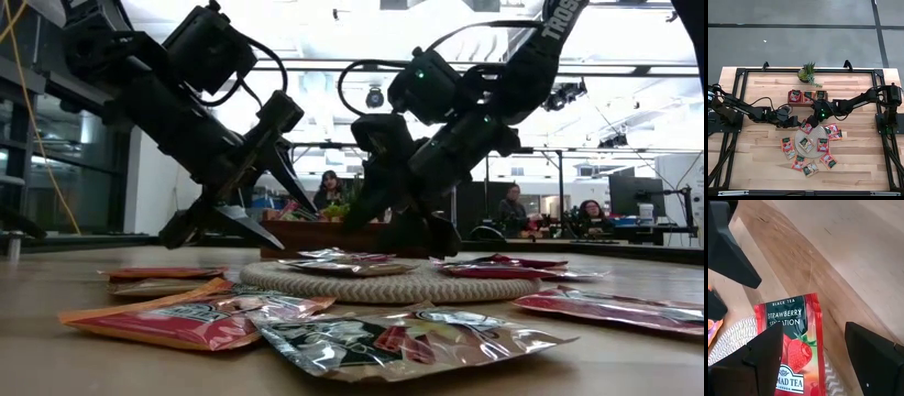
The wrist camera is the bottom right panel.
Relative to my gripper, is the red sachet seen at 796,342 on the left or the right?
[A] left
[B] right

[A] left

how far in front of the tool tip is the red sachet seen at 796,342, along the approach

0.5 cm.

